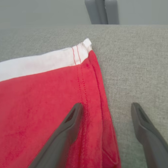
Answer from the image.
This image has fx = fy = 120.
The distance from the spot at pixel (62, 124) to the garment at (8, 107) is 3.3 inches.
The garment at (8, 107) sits 5.4 inches from the camera.
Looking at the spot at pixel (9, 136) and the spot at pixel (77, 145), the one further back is the spot at pixel (9, 136).
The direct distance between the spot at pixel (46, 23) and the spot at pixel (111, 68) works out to 23.0 inches.
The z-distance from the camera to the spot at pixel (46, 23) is 24.0 inches.
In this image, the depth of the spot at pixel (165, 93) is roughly 3.7 inches.
